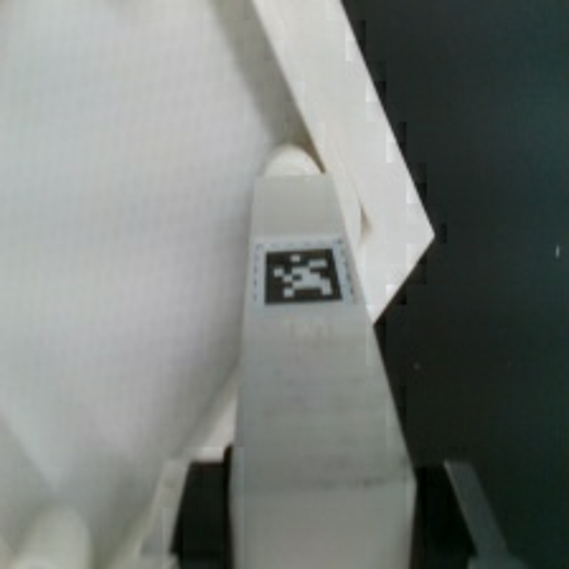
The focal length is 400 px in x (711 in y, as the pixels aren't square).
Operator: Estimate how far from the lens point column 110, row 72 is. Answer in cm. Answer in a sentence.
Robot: That's 18.8 centimetres.
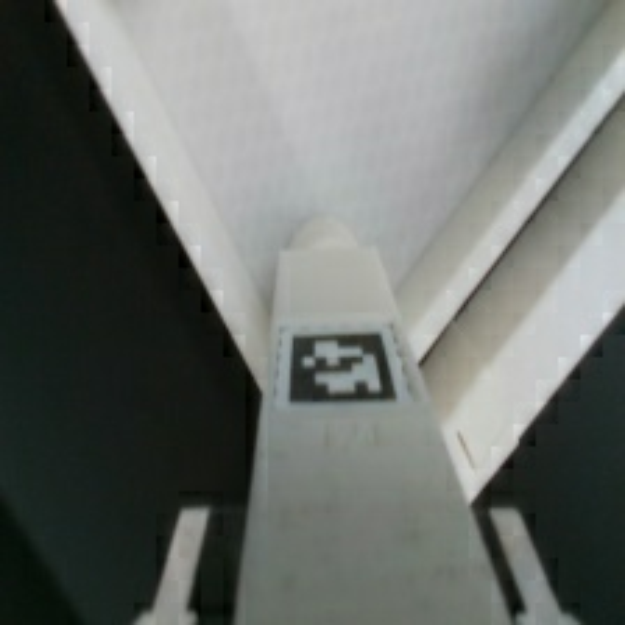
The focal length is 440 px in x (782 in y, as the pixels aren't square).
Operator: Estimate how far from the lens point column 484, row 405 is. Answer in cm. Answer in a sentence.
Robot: That's 15.6 centimetres.
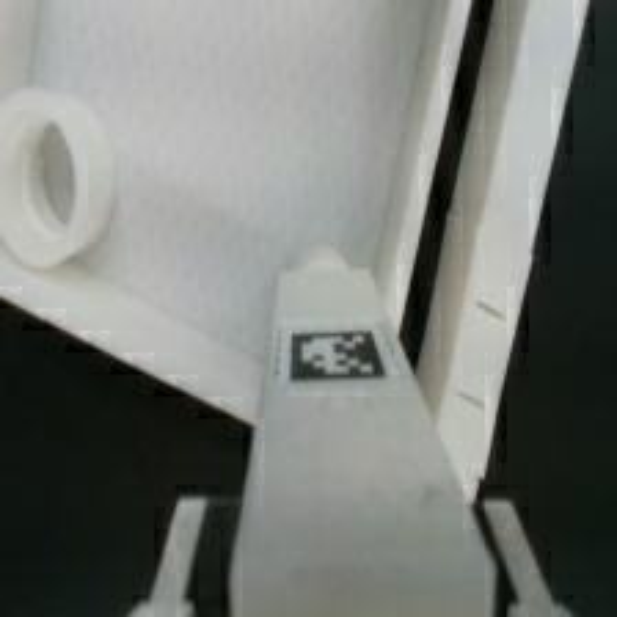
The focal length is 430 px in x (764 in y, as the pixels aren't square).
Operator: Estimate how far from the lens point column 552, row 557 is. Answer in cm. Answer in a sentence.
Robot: That's 20.3 centimetres.
